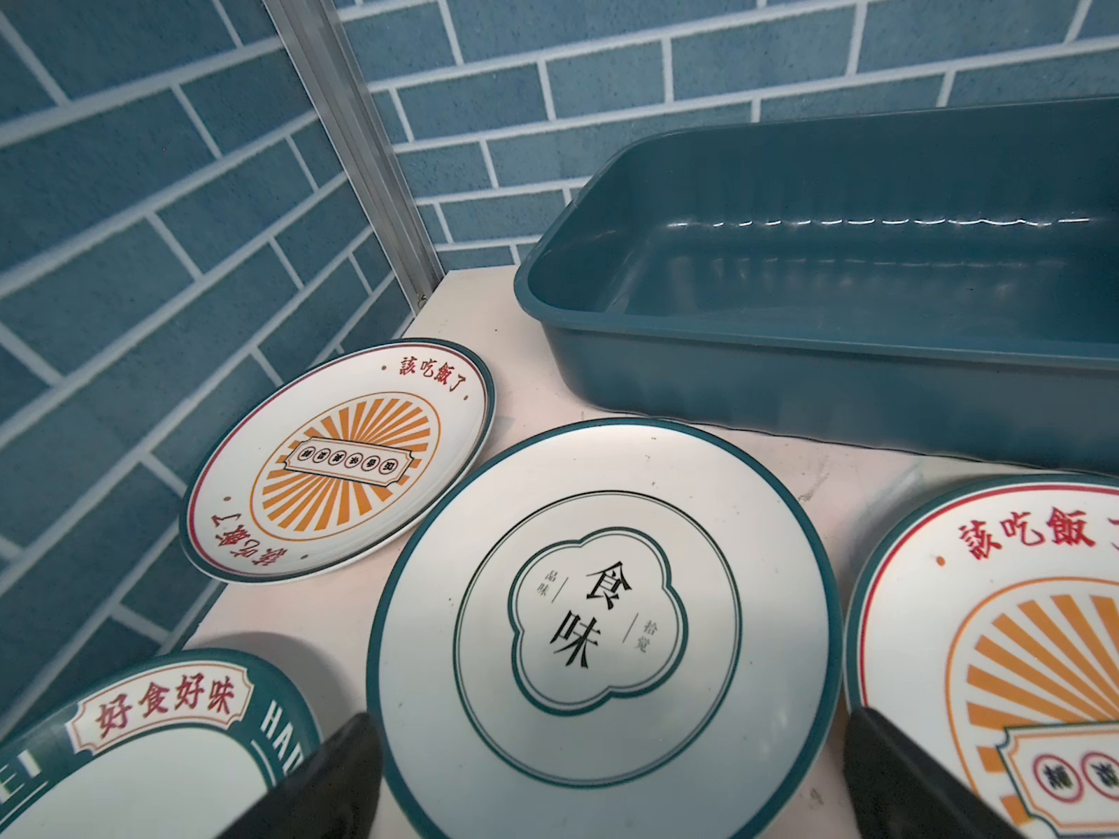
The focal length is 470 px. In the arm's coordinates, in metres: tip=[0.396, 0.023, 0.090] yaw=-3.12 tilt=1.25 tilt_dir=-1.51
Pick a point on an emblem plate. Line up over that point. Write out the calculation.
Emblem plate: at (594, 624)
Spot straight below the gripper: (638, 813)
Error right in the image: about -0.016 m
Error up in the image: about 0.063 m
Image right, in the arm's axes = (cos(yaw), sin(yaw)) = (cos(-3.12), sin(-3.12)) = (-1.000, -0.022)
Image up, in the arm's axes = (-sin(yaw), cos(yaw)) = (0.022, -1.000)
Move = error right * image right + error up * image up = -0.016 * (-1.000, -0.022) + 0.063 * (0.022, -1.000) = (0.017, -0.063) m
Goal = tip + move = (0.396, 0.023) + (0.017, -0.063) = (0.413, -0.040) m
Distance to move = sqrt(0.017^2 + (-0.063)^2) = 0.065 m
Lined up before moving (within 0.02 m)? 0.065 >= 0.02, so no
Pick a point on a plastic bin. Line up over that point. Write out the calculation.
Plastic bin: at (902, 407)
Spot straight below the gripper: (638, 813)
Error right in the image: about 0.121 m
Error up in the image: about 0.120 m
Image right, in the arm's axes = (cos(yaw), sin(yaw)) = (cos(-3.12), sin(-3.12)) = (-1.000, -0.022)
Image up, in the arm's axes = (-sin(yaw), cos(yaw)) = (0.022, -1.000)
Move = error right * image right + error up * image up = 0.121 * (-1.000, -0.022) + 0.120 * (0.022, -1.000) = (-0.118, -0.123) m
Goal = tip + move = (0.396, 0.023) + (-0.118, -0.123) = (0.278, -0.100) m
Distance to move = sqrt((-0.118)^2 + (-0.123)^2) = 0.170 m
Lined up before moving (within 0.02 m)? 0.170 >= 0.02, so no
